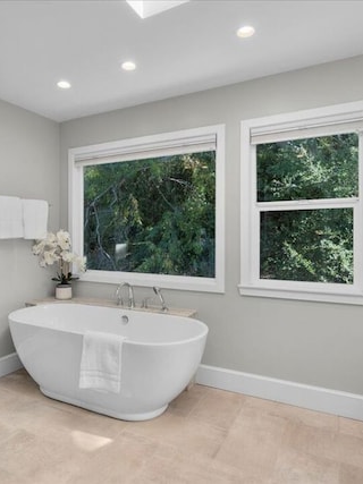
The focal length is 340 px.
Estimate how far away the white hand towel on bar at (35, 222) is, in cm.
328.5
